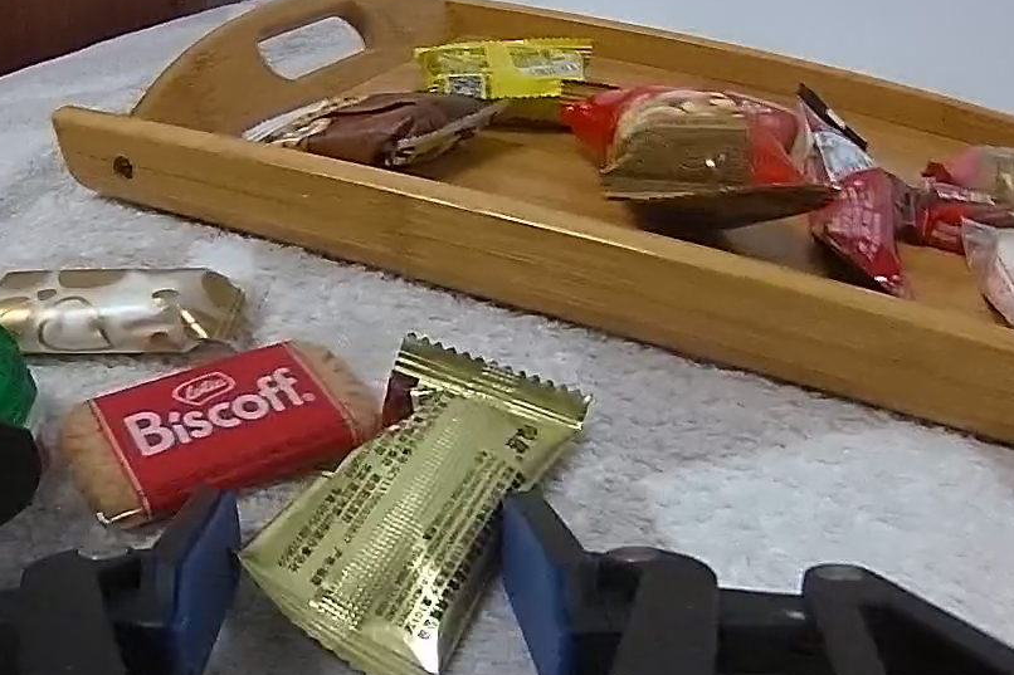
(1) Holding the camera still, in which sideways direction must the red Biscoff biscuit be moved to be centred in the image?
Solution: right
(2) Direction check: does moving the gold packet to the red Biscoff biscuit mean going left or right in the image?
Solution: left
